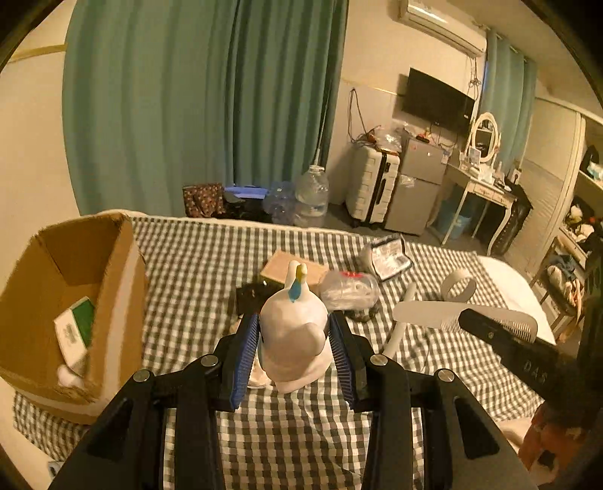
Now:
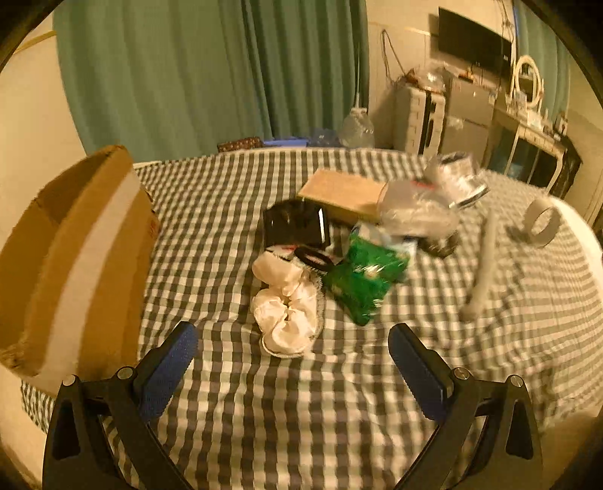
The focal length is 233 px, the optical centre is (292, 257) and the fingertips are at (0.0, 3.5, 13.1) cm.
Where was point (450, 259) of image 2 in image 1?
[370, 323]
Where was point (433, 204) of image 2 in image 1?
[360, 284]
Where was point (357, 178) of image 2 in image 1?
[306, 261]
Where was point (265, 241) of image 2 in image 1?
[236, 308]
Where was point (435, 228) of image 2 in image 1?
[359, 304]
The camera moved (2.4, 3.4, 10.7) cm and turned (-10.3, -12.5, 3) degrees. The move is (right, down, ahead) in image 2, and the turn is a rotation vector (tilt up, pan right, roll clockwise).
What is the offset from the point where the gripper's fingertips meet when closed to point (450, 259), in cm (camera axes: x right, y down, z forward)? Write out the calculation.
In image 1: (370, 323)
Lens distortion: too large to triangulate
Depth by eye ≈ 22.5 cm
Right of the camera ≈ 18.3 cm
Down from the camera ≈ 0.1 cm
Offset = (right, down, depth) - fingertips = (18.3, 0.1, 22.5) - (0.0, 3.5, 13.1) = (18.3, -3.4, 9.4) cm
Is that point where the fingertips would close? no
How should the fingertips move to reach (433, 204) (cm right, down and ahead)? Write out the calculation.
In image 1: (360, 284)
Lens distortion: too large to triangulate
Depth by eye ≈ 21.9 cm
Right of the camera ≈ 15.7 cm
Down from the camera ≈ -5.9 cm
Offset = (right, down, depth) - fingertips = (15.7, -5.9, 21.9) - (0.0, 3.5, 13.1) = (15.7, -9.4, 8.8) cm
Is that point where the fingertips would close? no
